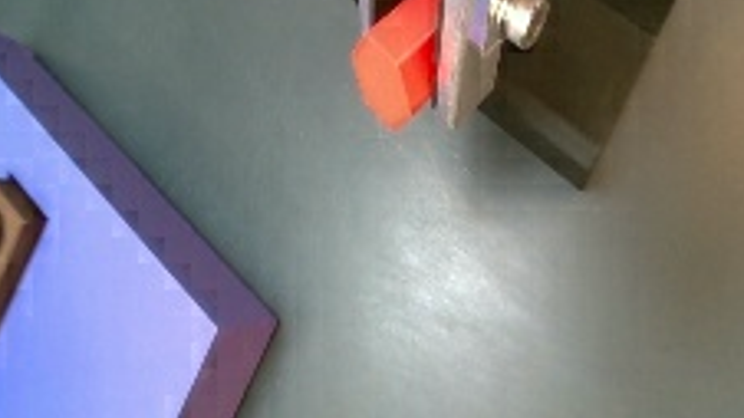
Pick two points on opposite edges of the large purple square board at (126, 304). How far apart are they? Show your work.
Physical size ≈ 11.5 cm
Edge pixels: (11, 304), (261, 304)
Size in pixels = 261 - 11 = 250 px
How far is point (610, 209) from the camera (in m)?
0.220
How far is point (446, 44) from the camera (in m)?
0.130
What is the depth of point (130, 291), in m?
0.220
